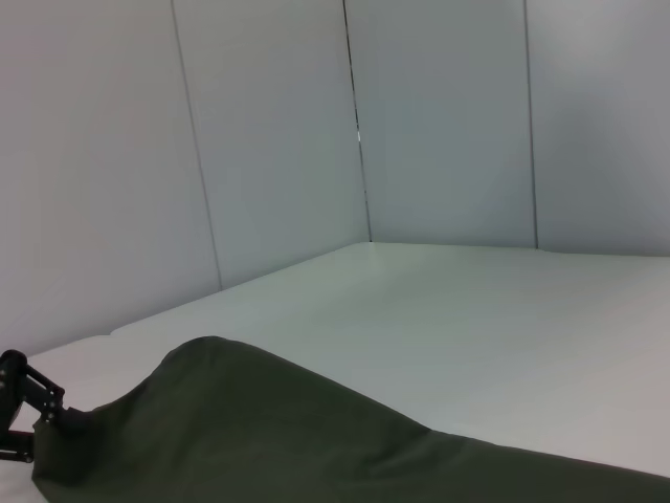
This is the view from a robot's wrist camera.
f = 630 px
In this picture, how far from the camera is the spot at (x=242, y=211)? A rough figure will do. -> Roughly 45 inches.
Quick sanity check: the spot at (x=182, y=281) more than 20 inches out from the camera? (yes/no) -> yes
How far does the spot at (x=67, y=68) lie from the point of view of this shot? A rough figure will do. -> That's 36 inches.
Camera distance of the spot at (x=232, y=197)? A rough figure will do. -> The depth is 44 inches.
how far away is the spot at (x=236, y=223) from the camera in this shot
A rough figure will do. -> Depth: 45 inches.
